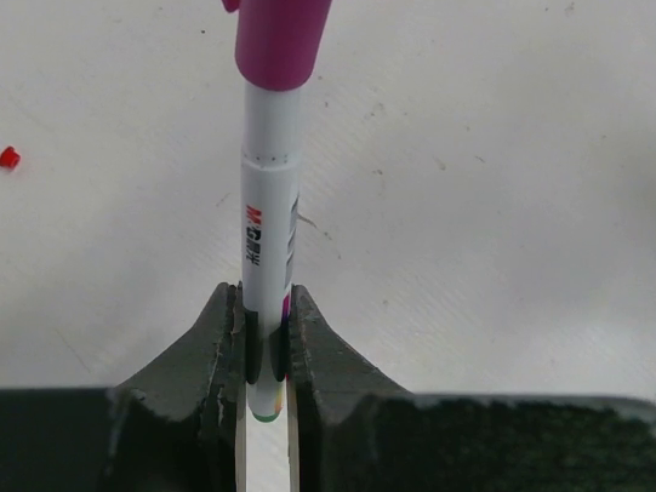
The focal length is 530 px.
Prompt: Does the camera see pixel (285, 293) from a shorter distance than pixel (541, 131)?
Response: yes

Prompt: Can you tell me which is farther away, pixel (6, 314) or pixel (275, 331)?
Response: pixel (6, 314)

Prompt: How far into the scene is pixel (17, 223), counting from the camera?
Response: Somewhere near 20.9cm.

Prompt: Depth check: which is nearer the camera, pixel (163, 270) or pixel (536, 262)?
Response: Closer: pixel (163, 270)

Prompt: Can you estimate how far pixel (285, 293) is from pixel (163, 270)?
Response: Straight line: 13.6cm.

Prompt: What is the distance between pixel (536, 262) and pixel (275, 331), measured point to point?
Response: I'd say 24.4cm.

